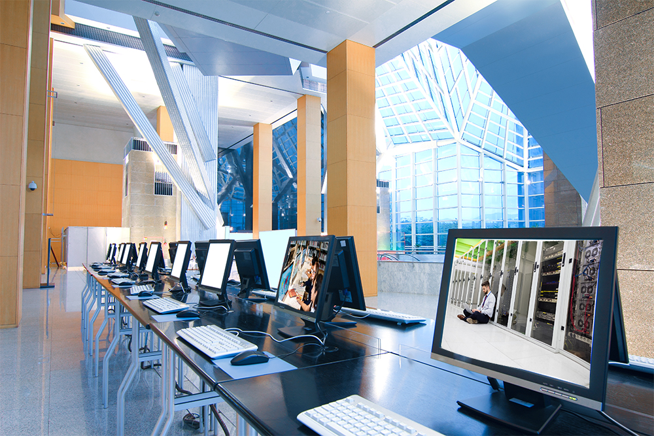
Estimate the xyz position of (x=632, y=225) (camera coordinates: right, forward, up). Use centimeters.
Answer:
(207, 275, -5)

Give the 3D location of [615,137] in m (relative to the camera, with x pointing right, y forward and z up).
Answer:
(2.04, 2.88, 0.57)

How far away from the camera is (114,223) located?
23312 millimetres

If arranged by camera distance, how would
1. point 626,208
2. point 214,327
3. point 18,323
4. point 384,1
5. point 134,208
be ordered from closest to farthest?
point 214,327, point 626,208, point 18,323, point 384,1, point 134,208

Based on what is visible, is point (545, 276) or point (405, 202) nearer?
point (545, 276)

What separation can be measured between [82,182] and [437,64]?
19.4 meters

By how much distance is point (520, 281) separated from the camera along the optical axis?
100 cm

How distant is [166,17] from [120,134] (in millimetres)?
18155

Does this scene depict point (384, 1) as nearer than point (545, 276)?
No

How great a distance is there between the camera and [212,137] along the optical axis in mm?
14383

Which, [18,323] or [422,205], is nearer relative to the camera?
[18,323]

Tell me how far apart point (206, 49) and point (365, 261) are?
21.3ft

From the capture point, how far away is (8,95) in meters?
5.20

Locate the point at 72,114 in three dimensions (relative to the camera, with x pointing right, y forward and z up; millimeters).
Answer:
(-12073, 19219, 4897)

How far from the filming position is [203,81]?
14.0 meters

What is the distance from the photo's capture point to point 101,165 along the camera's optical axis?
2252 centimetres

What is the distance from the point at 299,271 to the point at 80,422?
1.93 m

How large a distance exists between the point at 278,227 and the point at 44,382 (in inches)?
1028

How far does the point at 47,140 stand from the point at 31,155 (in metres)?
2.30

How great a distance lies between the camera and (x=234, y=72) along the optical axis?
11.3m

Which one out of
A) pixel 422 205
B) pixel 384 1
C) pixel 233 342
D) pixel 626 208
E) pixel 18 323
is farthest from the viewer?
pixel 422 205

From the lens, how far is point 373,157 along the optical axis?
7.87 m

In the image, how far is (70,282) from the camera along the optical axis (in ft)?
36.4
